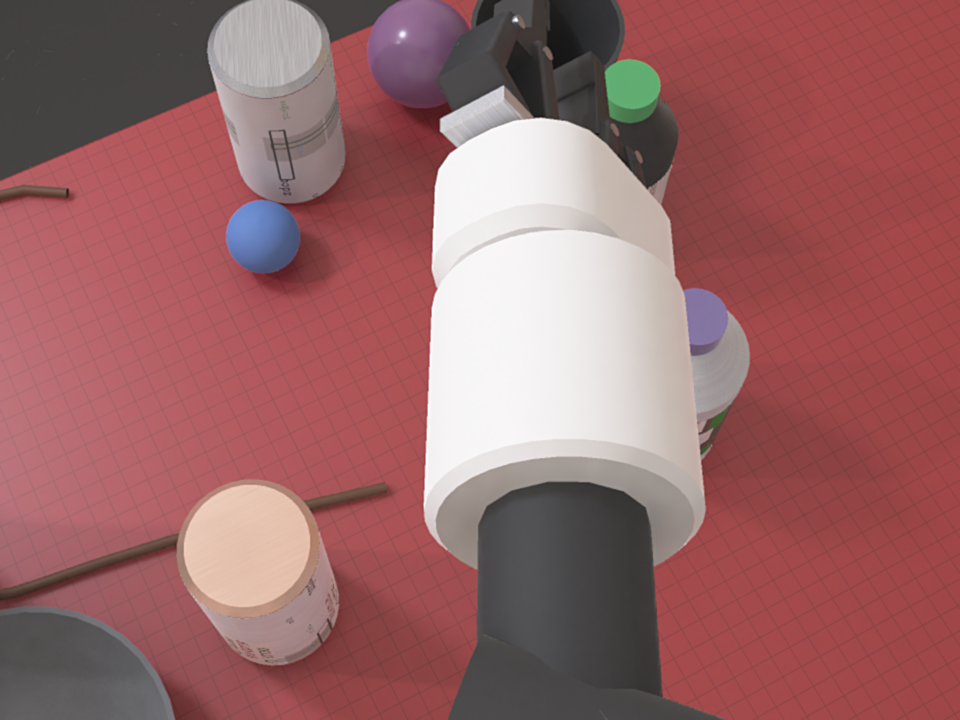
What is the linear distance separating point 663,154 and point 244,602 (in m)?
0.321

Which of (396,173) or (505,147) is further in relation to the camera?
(396,173)

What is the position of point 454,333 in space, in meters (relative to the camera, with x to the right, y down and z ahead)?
(-0.007, -0.007, 0.362)

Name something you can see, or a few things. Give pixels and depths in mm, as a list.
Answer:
- can [279,98]: 743 mm

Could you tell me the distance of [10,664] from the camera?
723 millimetres

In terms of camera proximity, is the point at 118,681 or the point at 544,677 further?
the point at 118,681

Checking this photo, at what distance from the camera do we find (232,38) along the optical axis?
75.0 centimetres

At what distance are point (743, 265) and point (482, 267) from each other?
1.637ft

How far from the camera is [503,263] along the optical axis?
14.27 inches

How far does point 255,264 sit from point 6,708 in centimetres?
27.6

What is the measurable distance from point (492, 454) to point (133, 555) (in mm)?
475

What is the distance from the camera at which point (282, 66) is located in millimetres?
744

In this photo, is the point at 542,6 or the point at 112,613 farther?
the point at 112,613

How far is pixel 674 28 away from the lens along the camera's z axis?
90.5 cm

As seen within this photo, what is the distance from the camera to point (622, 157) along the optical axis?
45.7 cm

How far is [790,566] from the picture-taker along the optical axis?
76.6cm

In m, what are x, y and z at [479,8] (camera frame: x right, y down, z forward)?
(0.000, -0.199, 0.787)

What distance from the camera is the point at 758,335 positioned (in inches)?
32.30
